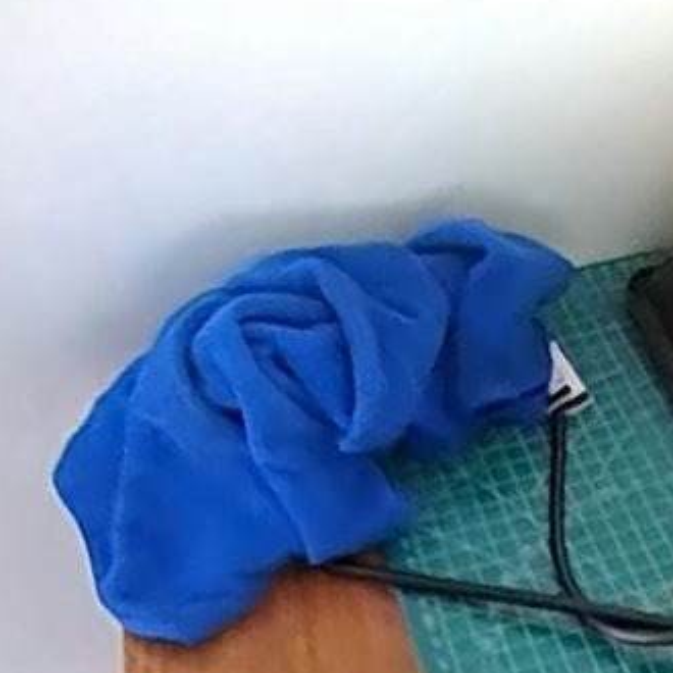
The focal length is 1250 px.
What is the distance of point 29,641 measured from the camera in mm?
802

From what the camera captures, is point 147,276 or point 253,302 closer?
point 253,302

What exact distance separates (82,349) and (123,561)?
147mm

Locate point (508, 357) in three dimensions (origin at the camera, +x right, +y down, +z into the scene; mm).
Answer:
(78, 10, 563)

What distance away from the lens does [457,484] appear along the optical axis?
1.792 ft

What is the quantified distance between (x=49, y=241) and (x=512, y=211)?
22.1 cm

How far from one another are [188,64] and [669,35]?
0.228 metres

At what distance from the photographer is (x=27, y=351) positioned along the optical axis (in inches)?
24.67

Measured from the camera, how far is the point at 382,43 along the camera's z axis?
0.475 meters

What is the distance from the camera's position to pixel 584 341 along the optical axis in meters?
0.605

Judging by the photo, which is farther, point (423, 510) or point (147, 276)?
point (147, 276)

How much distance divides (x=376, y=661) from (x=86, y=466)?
5.80 inches

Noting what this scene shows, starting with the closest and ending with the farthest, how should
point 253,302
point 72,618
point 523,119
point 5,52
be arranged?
point 5,52
point 253,302
point 523,119
point 72,618

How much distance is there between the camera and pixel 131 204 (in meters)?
0.532

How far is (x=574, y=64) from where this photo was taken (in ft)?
1.764

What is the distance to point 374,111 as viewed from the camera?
1.701 feet

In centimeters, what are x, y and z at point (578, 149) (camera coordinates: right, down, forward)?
(11.5, -8.9, 58.6)

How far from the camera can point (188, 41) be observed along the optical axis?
419 millimetres

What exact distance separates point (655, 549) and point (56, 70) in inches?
12.00

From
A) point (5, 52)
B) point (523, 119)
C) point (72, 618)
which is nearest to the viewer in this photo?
point (5, 52)

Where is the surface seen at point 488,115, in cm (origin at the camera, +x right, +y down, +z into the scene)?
(6.7, -9.8, 54.7)

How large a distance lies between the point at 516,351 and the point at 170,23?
0.240 meters

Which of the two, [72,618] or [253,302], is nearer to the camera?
[253,302]
